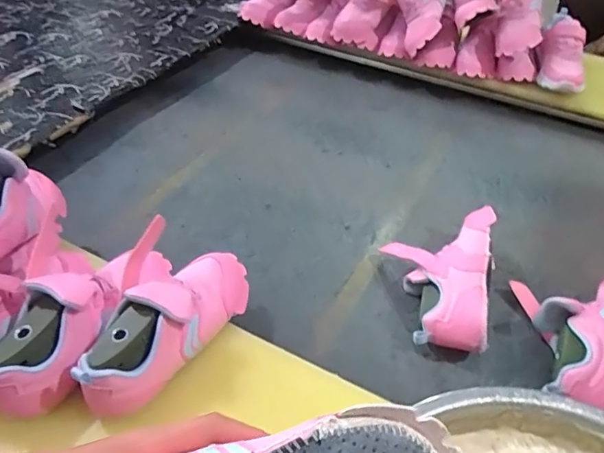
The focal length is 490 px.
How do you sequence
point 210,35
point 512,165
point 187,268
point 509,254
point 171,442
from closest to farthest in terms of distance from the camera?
point 171,442, point 187,268, point 509,254, point 512,165, point 210,35

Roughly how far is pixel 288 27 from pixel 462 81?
41.2 cm

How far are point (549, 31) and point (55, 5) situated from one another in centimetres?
115.0

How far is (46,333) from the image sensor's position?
18.18 inches

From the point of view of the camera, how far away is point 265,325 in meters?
0.638

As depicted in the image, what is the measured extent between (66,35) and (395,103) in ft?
2.453

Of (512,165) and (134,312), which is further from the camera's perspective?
(512,165)

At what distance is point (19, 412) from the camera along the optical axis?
1.490 ft

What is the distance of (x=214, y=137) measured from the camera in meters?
0.928

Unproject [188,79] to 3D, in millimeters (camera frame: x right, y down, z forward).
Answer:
(-253, -328, 1099)

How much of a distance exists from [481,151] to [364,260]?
365mm

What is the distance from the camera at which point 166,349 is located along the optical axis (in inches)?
18.71

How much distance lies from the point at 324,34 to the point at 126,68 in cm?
44.2

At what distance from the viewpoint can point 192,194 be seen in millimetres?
809

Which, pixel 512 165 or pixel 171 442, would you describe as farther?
pixel 512 165

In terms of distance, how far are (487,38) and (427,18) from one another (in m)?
0.132

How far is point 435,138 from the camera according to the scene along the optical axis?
93.9 centimetres

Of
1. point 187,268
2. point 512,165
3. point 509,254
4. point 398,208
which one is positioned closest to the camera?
point 187,268

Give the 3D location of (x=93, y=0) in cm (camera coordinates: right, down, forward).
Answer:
(-52.5, -56.8, 123.9)

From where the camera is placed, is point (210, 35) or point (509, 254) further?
point (210, 35)

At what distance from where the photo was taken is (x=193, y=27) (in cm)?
113.8

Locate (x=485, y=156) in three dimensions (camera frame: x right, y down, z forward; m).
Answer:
(0.334, -0.128, 0.897)

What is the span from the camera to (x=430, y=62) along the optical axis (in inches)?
41.36
